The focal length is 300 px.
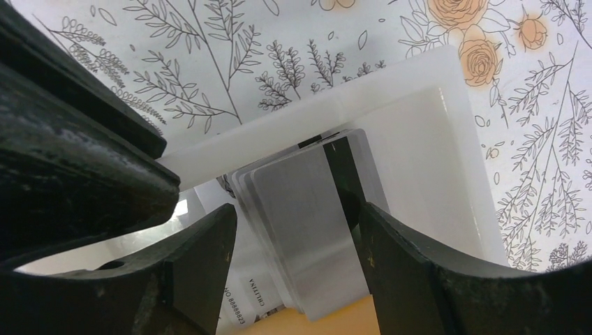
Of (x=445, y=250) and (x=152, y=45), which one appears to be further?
(x=152, y=45)

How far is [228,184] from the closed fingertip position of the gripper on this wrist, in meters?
0.04

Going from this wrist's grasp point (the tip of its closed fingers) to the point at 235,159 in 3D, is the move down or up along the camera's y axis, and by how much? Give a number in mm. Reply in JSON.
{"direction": "up", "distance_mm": 21}

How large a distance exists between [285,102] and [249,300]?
0.11 meters

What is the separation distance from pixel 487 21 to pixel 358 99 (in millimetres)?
143

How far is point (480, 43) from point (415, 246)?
0.15m

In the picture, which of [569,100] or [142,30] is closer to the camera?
[142,30]

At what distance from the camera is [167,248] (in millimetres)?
88

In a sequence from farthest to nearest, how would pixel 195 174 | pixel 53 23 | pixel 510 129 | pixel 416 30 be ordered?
pixel 510 129 > pixel 416 30 > pixel 53 23 > pixel 195 174

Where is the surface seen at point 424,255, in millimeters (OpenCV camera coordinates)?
(34, 23, 80)

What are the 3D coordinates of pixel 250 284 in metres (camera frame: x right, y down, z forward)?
(-0.027, 0.063, 0.168)

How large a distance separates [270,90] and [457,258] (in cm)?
11.6

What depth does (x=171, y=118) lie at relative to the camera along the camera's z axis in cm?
15.0

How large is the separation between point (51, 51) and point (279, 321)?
0.525 ft

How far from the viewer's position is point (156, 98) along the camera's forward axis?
0.15m

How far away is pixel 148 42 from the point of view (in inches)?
5.61

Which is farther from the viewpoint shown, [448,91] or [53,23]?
[53,23]

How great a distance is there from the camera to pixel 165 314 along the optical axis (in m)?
0.07

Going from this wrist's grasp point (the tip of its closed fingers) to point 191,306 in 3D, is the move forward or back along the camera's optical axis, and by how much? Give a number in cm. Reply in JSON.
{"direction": "back", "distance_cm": 6.3}

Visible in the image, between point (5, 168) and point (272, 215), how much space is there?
102 mm

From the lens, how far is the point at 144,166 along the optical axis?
6.1cm

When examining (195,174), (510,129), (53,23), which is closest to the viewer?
(195,174)

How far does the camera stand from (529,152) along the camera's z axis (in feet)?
0.63

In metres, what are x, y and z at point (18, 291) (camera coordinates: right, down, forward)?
(-0.036, 0.015, 0.038)

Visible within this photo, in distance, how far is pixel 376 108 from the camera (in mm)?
87

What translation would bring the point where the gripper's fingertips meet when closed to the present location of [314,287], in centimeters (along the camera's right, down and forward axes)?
(0.9, 4.0, 0.1)

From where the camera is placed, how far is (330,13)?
0.511ft
